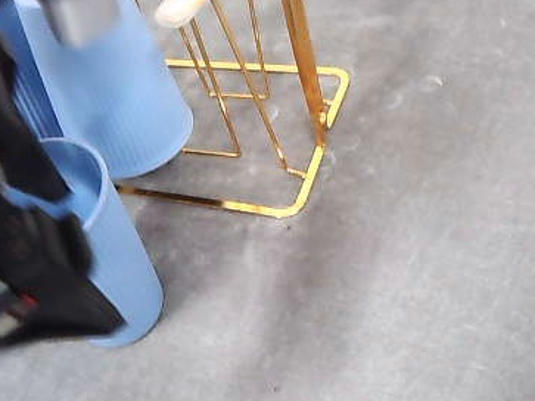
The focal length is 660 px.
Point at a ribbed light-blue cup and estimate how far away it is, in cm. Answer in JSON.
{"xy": [117, 102], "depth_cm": 37.3}
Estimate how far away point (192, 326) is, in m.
0.388
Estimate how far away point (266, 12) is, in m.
0.522
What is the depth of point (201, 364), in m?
0.372
